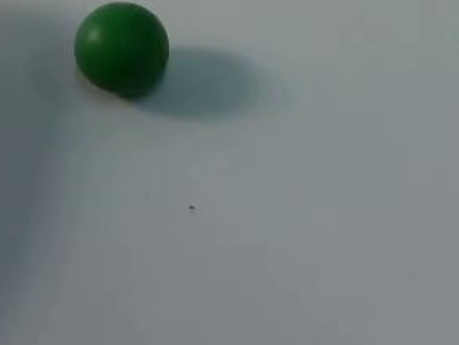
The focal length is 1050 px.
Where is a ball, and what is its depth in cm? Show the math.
Location: (121, 49)
Edges: (121, 2), (121, 97)
Size in pixels = 97 - 2 = 95 px
True size ~ 4.4 cm
Depth = focal length * true size / size in pixels = 1050 * 4.4 / 95 = 48.6 cm
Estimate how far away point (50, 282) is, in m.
0.44
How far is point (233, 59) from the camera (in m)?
0.51
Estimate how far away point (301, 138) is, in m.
0.48
